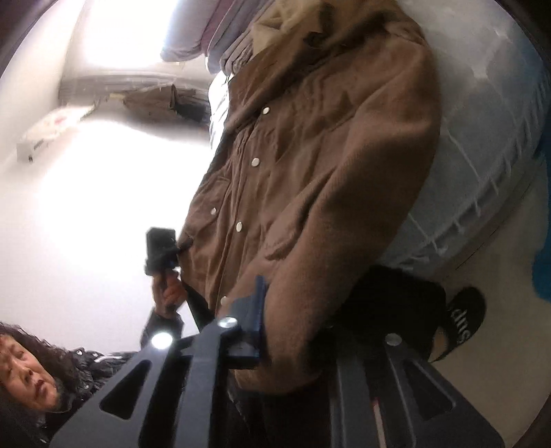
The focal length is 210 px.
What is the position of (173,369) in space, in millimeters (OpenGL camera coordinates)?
(-35, -47, -55)

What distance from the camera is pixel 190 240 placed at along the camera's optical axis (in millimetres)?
422

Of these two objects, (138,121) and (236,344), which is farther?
(138,121)

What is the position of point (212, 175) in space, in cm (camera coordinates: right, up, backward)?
(-15.7, 13.4, -49.1)

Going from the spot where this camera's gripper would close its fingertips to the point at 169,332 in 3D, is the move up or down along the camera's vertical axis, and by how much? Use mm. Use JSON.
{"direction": "down", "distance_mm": 214}

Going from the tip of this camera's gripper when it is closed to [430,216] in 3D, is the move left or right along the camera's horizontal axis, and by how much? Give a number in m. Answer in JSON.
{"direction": "right", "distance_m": 0.138}

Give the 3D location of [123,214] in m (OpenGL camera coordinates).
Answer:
(-1.052, 0.112, -1.181)

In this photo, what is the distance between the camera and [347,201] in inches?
3.75

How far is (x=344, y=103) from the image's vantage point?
0.179 metres

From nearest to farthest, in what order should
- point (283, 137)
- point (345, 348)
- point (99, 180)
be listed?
point (345, 348) → point (283, 137) → point (99, 180)

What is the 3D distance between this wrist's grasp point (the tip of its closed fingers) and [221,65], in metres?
0.945

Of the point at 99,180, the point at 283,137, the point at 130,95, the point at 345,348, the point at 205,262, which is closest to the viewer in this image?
the point at 345,348

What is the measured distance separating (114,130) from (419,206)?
7.957 feet

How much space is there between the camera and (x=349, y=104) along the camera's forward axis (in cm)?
17.5

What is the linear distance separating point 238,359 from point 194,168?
2030mm

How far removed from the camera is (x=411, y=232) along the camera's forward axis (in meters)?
0.170

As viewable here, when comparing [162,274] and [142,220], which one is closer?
[162,274]

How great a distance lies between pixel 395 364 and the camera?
5.1 cm

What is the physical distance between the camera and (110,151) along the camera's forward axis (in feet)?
4.459

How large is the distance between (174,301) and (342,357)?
44.7 centimetres

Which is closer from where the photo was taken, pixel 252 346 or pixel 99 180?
pixel 252 346

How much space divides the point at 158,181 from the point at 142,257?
0.724 m

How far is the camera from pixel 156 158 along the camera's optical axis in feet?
5.397

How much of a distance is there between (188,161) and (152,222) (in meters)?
0.810

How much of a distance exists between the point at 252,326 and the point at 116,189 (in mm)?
1681

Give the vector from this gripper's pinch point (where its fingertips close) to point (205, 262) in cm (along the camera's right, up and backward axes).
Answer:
(-13.1, -2.2, -24.3)

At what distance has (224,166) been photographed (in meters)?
0.457
